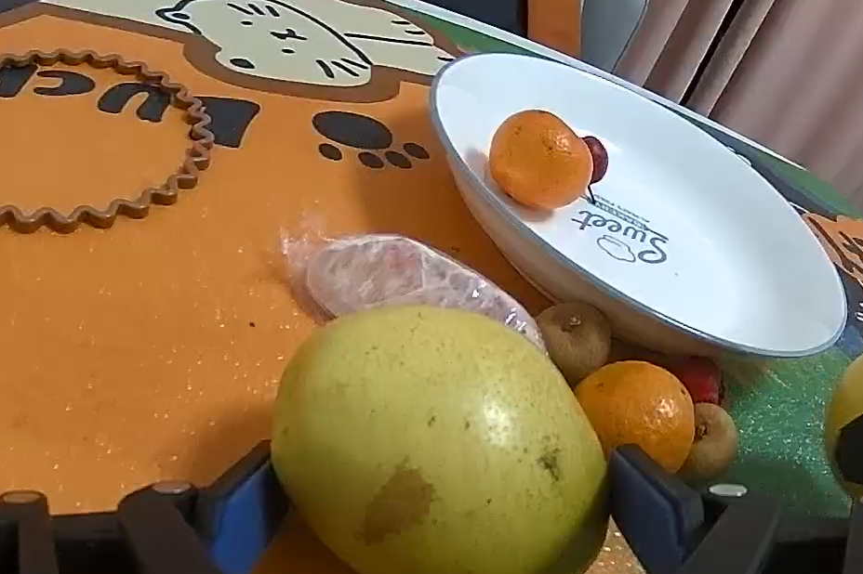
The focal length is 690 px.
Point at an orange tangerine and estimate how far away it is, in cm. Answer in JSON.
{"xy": [540, 161], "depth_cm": 26.9}
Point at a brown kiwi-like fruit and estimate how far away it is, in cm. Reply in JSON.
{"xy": [577, 332], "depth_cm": 21.1}
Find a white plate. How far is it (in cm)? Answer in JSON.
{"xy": [684, 249], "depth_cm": 32.0}
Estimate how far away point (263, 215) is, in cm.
23.6
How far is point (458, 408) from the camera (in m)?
0.119
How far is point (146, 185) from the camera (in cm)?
22.3
